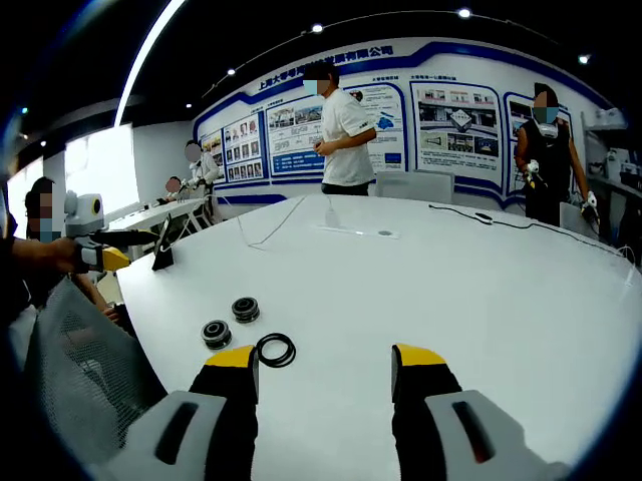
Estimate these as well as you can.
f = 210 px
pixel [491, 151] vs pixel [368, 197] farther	pixel [491, 151]
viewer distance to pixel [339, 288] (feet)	1.2
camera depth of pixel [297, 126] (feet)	7.8
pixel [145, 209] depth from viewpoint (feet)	7.3
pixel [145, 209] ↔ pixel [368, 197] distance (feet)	10.0
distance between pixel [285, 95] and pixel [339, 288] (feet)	9.5
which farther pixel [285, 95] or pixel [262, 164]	pixel [262, 164]
